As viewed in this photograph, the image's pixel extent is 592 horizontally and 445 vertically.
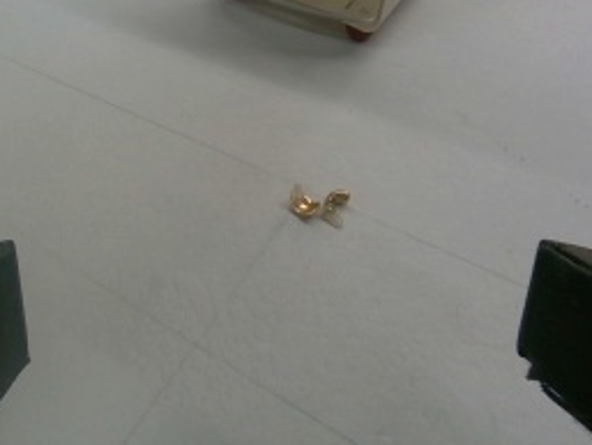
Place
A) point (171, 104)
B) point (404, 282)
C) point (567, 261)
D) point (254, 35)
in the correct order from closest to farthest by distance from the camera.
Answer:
1. point (567, 261)
2. point (404, 282)
3. point (171, 104)
4. point (254, 35)

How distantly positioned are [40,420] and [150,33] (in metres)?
0.240

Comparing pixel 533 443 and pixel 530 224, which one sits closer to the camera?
pixel 533 443

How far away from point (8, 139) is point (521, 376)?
270mm

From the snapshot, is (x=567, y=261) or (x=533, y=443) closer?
(x=567, y=261)

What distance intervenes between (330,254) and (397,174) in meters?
0.058

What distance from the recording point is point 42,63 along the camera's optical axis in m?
0.294

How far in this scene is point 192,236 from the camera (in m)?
0.227

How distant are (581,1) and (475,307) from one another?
0.243 m

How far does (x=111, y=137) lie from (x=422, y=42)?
0.192m

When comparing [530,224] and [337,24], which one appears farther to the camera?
[337,24]

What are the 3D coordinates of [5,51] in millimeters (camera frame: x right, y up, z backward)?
(-187, 110, -300)

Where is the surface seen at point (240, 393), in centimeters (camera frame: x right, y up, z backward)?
(-2.1, -6.5, -18.9)

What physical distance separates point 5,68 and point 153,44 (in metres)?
0.094

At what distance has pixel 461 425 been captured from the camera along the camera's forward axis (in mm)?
188

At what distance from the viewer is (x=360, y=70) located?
11.73 inches

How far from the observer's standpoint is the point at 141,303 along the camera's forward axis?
207 millimetres

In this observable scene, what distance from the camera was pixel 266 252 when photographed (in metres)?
0.224

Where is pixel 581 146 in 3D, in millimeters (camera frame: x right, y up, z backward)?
(140, 38, -270)

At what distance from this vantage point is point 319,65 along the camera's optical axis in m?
0.300

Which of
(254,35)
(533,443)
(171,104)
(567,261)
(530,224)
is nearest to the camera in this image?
(567,261)

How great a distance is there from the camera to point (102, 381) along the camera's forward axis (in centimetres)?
18.7

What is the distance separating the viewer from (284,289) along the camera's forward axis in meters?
0.214
